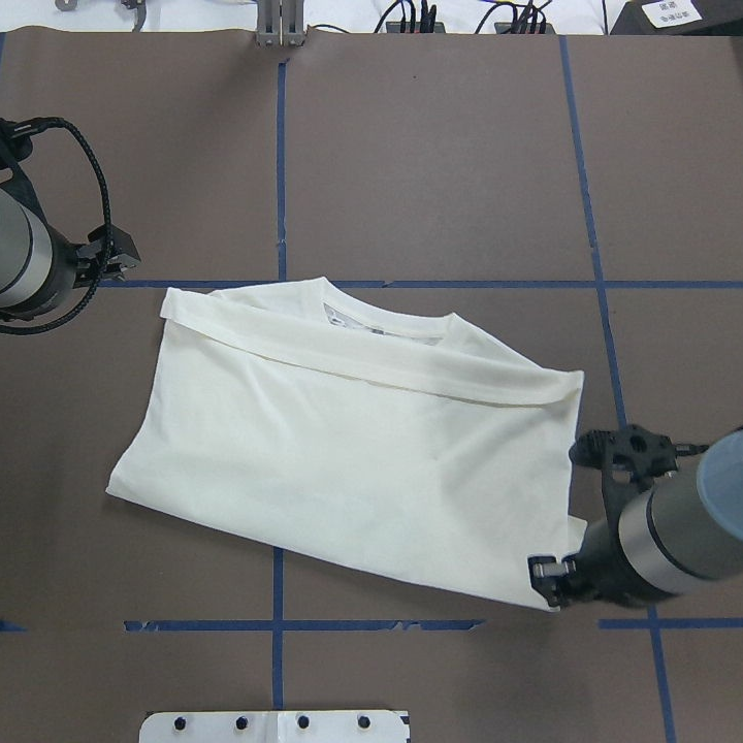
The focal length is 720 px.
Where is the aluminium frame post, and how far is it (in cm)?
(281, 23), 99.2 cm
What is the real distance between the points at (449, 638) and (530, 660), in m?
0.085
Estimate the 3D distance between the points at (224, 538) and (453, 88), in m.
0.691
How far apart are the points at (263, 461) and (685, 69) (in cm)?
82.5
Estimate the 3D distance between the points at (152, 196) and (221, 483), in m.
0.396
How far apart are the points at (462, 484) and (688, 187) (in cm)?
52.2
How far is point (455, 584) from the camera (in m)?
0.749
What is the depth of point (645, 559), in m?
0.521
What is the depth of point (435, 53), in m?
1.030
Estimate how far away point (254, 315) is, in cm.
87.6
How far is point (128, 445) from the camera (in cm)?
81.0
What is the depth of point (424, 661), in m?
0.746
